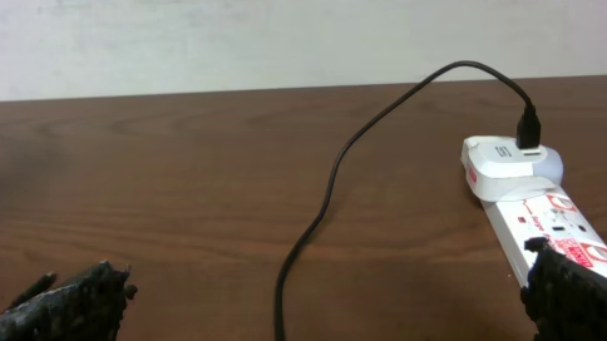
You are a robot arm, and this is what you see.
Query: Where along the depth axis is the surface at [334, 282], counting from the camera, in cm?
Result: 30.6 centimetres
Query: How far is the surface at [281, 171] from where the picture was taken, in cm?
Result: 43.5 centimetres
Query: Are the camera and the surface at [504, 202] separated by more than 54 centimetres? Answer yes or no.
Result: No
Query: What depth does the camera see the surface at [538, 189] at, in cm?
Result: 31.6 centimetres
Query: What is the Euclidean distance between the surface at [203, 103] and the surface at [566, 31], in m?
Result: 0.516 metres
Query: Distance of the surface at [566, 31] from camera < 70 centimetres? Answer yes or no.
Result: Yes
